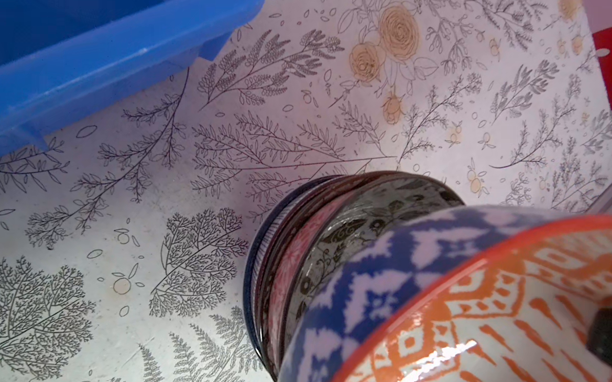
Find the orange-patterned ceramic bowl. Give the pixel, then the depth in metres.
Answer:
[477,381], 0.131 metres

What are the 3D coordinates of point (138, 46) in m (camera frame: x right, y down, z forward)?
(-0.054, -0.043, 0.114)

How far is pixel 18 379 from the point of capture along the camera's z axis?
0.170 m

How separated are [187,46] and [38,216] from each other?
0.419 feet

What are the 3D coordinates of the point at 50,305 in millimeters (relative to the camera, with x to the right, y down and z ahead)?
(-139, 58, 178)

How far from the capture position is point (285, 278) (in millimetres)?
131

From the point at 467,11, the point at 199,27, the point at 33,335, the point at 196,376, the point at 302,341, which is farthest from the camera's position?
the point at 467,11

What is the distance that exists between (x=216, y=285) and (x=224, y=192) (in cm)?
5.6

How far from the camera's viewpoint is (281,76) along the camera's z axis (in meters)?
0.243

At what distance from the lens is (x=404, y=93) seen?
0.955 feet

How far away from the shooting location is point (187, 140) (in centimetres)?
21.4

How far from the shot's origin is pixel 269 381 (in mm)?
232

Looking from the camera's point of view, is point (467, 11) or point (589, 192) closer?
point (467, 11)

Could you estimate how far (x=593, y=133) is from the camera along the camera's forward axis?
40.8 cm

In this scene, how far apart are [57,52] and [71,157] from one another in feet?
0.331

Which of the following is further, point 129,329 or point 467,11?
point 467,11

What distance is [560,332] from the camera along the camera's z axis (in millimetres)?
118

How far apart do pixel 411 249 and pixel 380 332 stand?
21mm
